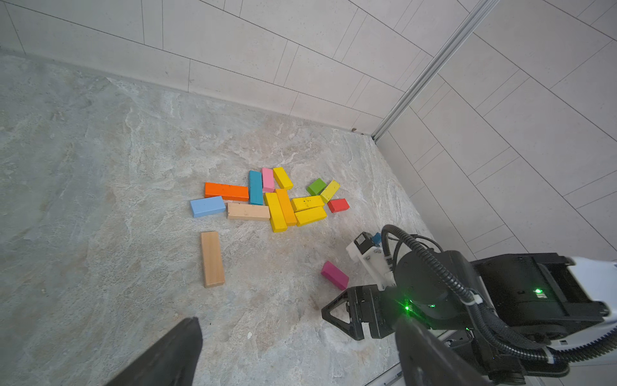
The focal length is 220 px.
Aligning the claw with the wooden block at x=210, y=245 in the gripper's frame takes 15.1cm to the left and 13.9cm down.
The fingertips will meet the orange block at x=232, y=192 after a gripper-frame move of 13.9cm to the left, 9.5cm down and 34.5cm forward.
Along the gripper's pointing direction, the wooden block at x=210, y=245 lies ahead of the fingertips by 23.4cm.
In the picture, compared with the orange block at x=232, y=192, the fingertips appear lower.
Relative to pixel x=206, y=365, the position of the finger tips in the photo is higher.
